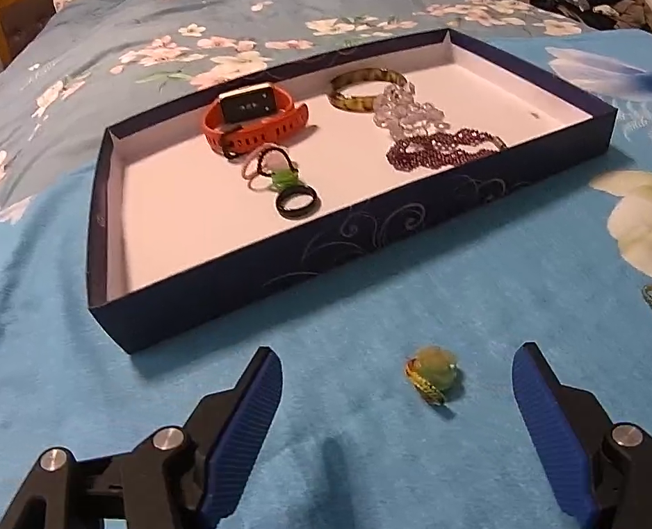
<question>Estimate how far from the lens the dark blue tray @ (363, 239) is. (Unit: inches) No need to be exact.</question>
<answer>7 inches</answer>
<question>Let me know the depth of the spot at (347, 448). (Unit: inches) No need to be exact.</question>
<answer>5 inches</answer>
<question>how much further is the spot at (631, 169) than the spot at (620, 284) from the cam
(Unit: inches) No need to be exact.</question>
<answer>2 inches</answer>
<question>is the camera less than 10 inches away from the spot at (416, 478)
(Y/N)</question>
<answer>Y</answer>
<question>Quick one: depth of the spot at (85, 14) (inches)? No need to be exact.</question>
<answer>53 inches</answer>
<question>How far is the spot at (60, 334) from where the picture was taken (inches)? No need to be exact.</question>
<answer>7 inches</answer>
